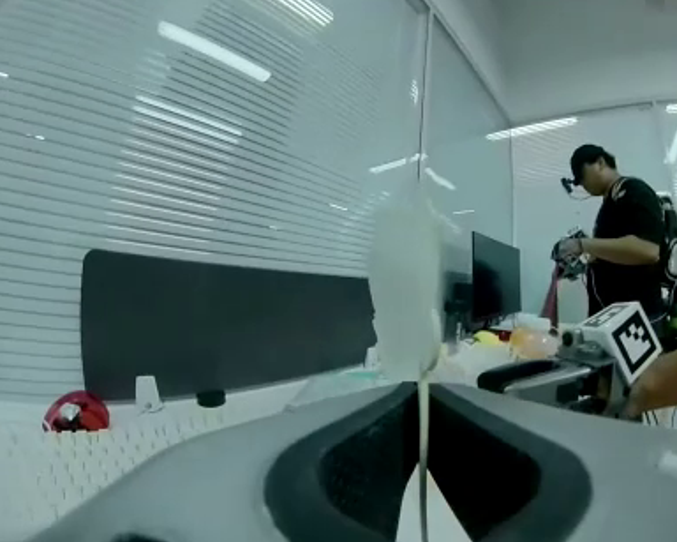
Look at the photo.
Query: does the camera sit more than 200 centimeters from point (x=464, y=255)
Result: No.
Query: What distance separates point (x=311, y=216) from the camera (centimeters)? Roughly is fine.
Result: 67 centimeters.
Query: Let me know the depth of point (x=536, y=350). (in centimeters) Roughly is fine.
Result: 36 centimeters.
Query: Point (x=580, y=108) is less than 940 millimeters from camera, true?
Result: No.
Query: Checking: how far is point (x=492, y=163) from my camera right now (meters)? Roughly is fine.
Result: 1.43 meters.
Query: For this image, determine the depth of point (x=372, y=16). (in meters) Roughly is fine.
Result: 0.75 meters.
